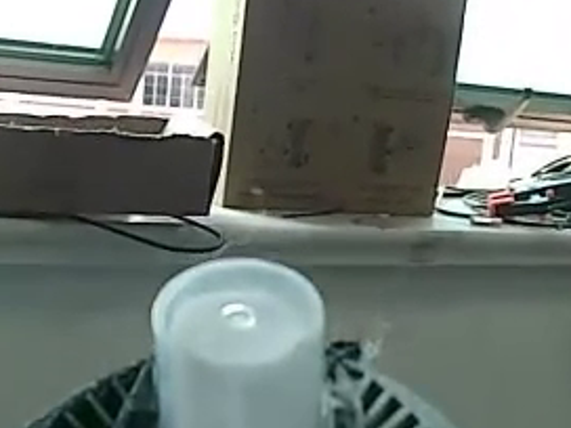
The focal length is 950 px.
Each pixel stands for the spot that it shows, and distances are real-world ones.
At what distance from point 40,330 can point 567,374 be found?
475mm

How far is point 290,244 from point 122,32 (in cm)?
27.1

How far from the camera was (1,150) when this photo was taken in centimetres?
51.0

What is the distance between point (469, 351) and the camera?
0.782 metres

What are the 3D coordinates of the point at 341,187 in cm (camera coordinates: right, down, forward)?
(4.2, -2.0, 71.9)

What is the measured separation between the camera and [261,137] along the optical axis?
68.4cm

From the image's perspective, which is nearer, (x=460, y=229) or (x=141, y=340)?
(x=141, y=340)

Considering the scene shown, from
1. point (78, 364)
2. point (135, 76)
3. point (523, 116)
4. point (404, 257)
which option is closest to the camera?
point (78, 364)

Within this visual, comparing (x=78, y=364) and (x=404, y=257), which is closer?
(x=78, y=364)

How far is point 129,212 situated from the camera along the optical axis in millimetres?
551

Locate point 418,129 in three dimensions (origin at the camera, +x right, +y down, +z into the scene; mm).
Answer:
(102, -65, 739)

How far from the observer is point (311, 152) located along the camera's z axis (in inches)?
27.72

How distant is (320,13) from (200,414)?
1.939 ft

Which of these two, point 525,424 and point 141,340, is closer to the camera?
point 141,340

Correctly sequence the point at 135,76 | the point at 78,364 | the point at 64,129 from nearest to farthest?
1. the point at 64,129
2. the point at 78,364
3. the point at 135,76

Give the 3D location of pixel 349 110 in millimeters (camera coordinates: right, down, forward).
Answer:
(47, -77, 711)

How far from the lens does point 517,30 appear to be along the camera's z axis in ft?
3.386

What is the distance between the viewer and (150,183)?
551 millimetres

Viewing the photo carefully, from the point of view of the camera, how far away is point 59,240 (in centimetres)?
56.6

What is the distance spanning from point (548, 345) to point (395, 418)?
74.5cm

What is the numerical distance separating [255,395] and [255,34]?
57.2 cm

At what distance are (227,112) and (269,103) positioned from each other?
0.102 ft

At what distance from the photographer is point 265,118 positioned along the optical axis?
68.3 centimetres
